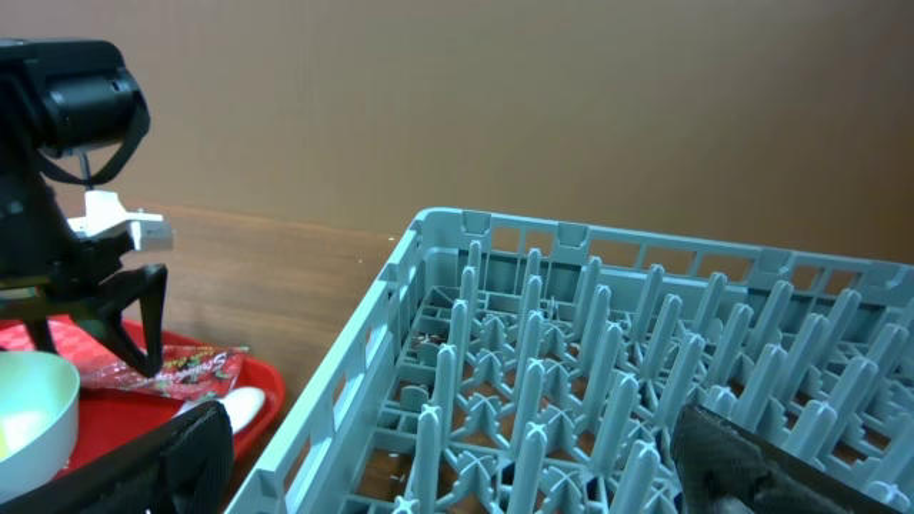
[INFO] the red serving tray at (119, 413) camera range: 32 cm
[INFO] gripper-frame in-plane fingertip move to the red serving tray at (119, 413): left by 24 cm, down by 16 cm
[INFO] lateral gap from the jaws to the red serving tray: left by 24 cm
